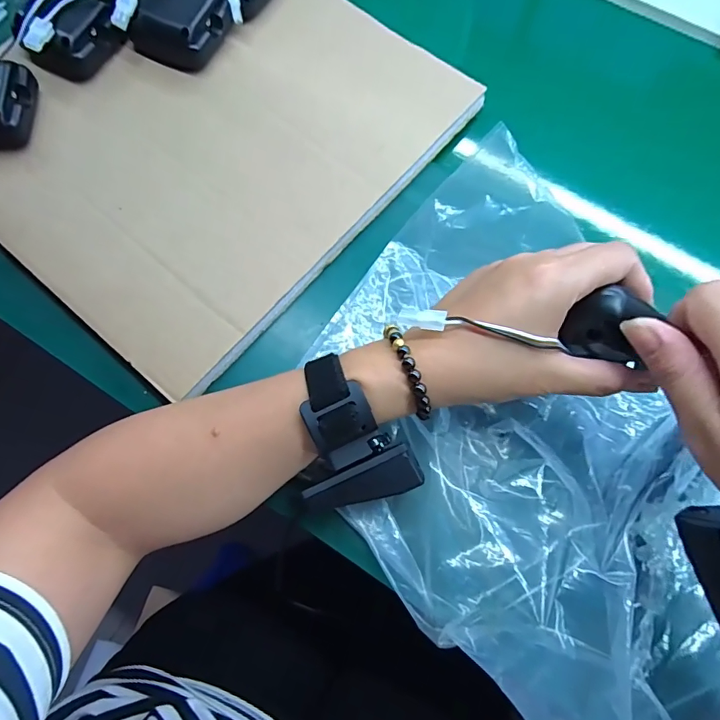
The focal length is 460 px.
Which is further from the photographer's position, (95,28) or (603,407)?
(95,28)

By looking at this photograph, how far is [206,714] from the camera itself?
336 mm

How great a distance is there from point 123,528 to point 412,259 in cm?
25.9

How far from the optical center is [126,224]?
1.103 ft

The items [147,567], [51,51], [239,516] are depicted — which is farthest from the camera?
[147,567]

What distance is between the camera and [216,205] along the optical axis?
0.36 metres

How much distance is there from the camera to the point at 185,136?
14.70 inches

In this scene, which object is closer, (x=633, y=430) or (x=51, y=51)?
(x=633, y=430)

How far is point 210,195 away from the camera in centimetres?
36.1

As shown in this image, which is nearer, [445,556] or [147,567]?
[445,556]

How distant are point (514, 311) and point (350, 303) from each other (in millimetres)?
135

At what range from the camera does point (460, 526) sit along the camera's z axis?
0.972 feet

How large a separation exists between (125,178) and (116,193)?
15 millimetres

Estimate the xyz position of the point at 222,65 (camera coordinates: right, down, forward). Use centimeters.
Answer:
(-11.8, -24.7, 39.1)

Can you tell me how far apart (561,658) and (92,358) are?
0.35 m

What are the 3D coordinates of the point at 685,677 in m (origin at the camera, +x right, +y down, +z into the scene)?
(0.185, 0.183, 0.271)

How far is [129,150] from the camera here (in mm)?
359

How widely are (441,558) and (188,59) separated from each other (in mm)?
428

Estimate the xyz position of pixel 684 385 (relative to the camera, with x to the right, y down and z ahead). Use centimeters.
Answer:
(14.8, 1.3, 22.6)

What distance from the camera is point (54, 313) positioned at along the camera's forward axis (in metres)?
0.32

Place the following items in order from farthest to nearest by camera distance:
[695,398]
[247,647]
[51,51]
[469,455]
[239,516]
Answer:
[247,647], [51,51], [469,455], [239,516], [695,398]

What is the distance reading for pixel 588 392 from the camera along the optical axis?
25.3 centimetres

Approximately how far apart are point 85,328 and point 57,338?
2.1cm
